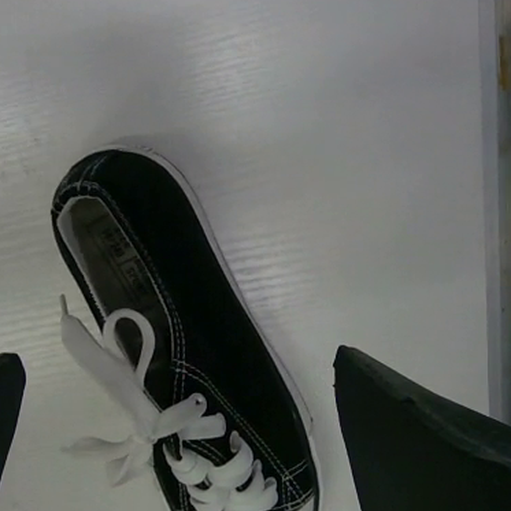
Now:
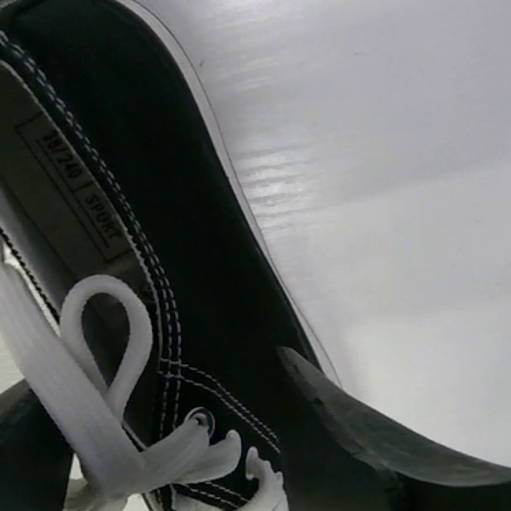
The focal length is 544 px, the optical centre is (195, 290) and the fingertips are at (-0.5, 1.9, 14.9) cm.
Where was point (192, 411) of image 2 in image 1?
[193, 395]
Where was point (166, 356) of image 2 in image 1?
[176, 357]
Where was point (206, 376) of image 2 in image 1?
[199, 372]
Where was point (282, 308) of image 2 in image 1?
[253, 337]
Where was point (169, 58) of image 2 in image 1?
[178, 186]
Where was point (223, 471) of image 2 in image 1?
[214, 435]
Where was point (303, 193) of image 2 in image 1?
[268, 266]
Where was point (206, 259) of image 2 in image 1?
[199, 302]
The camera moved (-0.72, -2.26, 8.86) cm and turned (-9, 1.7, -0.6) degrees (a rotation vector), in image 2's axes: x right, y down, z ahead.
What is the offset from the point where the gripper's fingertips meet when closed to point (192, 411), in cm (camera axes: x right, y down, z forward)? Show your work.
Match in image 1: (193, 395)
Lens distortion: small
Without the rotation = (193, 395) rotated by (9, -1.7, 0.6) degrees = (176, 308)
Shift in y = 308 - 411 = -103 px
Pixels from centre = 308 - 290 = 18 px
Depth = (focal length · move down - pixels from centre · move ahead) / shift = (544 · (-2.26) - 18 · 8.86) / (-103) = (-1229.44 - 159.48) / (-103) = -1388.92 / (-103) = 13.5 cm
Right of the camera = (x - centre x) · depth / focal length = (192 - 195) · 13.5 / 544 = -0.1 cm
Down from the camera = (y - centre y) · depth / focal length = (411 - 290) · 13.5 / 544 = 3.0 cm
Offset = (right, down, depth) - fingertips = (-0.1, 3.0, 13.5) - (-0.5, 1.9, 14.9) = (0.4, 1.1, -1.4) cm
Would the fingertips close on that exact spot? yes
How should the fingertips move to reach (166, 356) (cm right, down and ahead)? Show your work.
Match in image 1: (176, 357)
Lens distortion: small
Without the rotation = (176, 357) rotated by (9, -1.7, 0.6) degrees = (160, 271)
Shift in y = 271 - 356 = -85 px
Pixels from centre = 271 - 290 = -19 px
Depth = (focal length · move down - pixels from centre · move ahead) / shift = (544 · (-2.26) - (-19) · 8.86) / (-85) = (-1229.44 - (-168.34)) / (-85) = -1061.1 / (-85) = 12.5 cm
Right of the camera = (x - centre x) · depth / focal length = (166 - 195) · 12.5 / 544 = -0.7 cm
Down from the camera = (y - centre y) · depth / focal length = (356 - 290) · 12.5 / 544 = 1.5 cm
Offset = (right, down, depth) - fingertips = (-0.7, 1.5, 12.5) - (-0.5, 1.9, 14.9) = (-0.2, -0.4, -2.4) cm
Would the fingertips close on that exact spot? no
